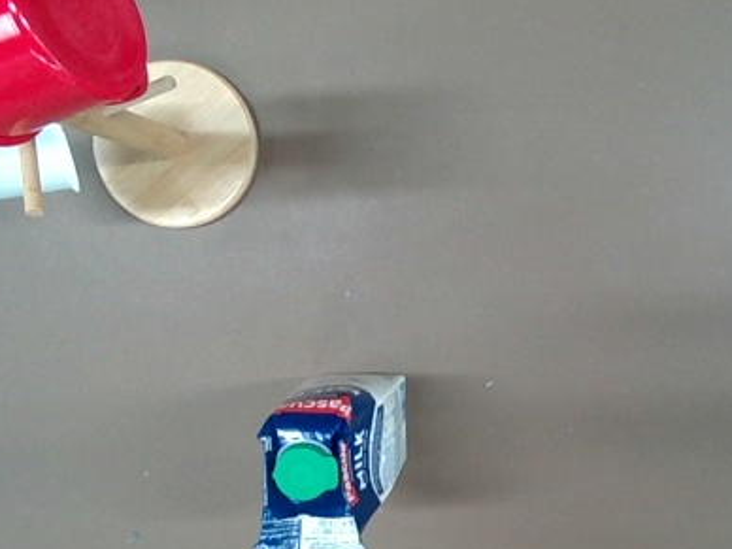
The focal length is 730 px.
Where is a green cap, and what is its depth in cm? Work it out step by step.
Location: (308, 470)
Endpoints: (276, 484), (332, 456)
Span in the image = sqrt((332 - 276)**2 + (484 - 456)**2) = 63 px
Real span ~ 3.5 cm
Distance from the camera = focal length * real span / span in the image = 730 * 3.5 / 63 = 40.6 cm
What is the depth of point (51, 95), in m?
0.29
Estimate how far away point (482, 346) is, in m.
0.59
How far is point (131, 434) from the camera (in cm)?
60.2
